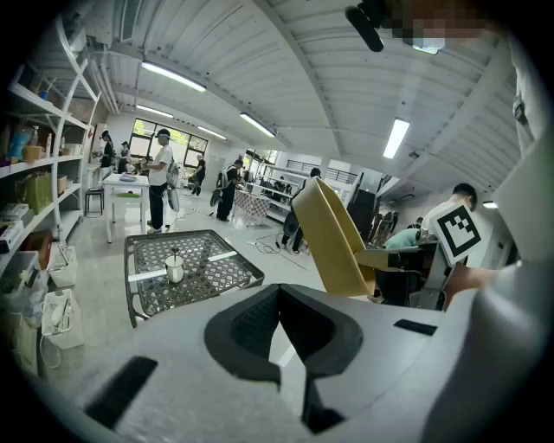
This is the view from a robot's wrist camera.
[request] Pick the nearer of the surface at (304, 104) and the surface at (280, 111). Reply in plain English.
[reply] It looks like the surface at (304, 104) is nearer.
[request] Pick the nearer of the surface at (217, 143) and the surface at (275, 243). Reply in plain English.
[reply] It looks like the surface at (275, 243) is nearer.
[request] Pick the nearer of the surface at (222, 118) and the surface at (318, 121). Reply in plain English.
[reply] It looks like the surface at (318, 121) is nearer.
